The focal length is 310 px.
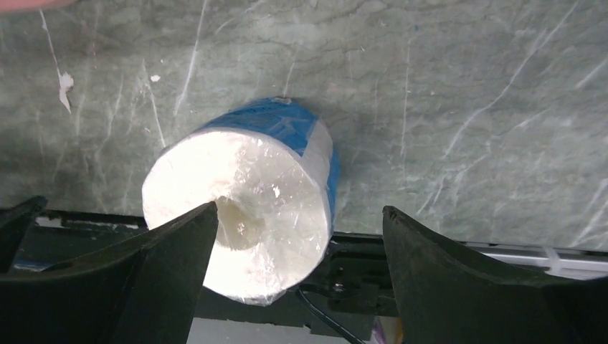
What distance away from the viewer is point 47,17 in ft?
0.791

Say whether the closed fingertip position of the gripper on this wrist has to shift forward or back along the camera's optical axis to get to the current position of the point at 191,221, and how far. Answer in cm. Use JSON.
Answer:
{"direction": "back", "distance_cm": 3.1}

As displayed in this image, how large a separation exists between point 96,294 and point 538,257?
339 mm

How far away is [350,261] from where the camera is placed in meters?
0.294

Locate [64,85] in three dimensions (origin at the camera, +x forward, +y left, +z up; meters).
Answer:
(0.261, 0.209, 0.072)

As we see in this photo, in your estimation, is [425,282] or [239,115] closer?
[425,282]

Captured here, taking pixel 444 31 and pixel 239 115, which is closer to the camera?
pixel 239 115

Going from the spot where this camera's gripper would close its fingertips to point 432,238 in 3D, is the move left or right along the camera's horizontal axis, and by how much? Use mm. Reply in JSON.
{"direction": "right", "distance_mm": 45}

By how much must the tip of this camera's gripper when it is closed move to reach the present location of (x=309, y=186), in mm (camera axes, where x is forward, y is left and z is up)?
(12, -6, 10)

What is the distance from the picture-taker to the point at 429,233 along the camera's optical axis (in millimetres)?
103

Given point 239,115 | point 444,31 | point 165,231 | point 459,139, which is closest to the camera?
point 165,231

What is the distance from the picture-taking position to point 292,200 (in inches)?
6.47

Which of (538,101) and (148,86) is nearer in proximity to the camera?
(538,101)

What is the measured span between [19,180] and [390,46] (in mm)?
368

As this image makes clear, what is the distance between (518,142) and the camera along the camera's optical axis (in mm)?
245

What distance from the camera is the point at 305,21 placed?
0.740ft

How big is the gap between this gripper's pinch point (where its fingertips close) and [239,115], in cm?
6.8

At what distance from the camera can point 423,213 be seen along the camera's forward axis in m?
0.276

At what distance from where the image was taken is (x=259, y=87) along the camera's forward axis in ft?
0.810

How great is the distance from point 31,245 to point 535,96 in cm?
50.1

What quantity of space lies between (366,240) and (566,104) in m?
0.191

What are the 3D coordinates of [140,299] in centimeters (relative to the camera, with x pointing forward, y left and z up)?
(8.3, 4.5, -3.5)

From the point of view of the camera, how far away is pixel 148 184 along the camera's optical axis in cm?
17.1

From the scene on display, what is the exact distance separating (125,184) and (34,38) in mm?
136

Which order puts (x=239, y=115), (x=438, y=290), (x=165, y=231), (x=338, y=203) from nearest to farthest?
(x=438, y=290)
(x=165, y=231)
(x=239, y=115)
(x=338, y=203)

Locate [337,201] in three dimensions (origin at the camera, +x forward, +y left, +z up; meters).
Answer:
(0.280, -0.025, -0.028)

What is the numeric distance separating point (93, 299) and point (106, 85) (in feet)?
0.819
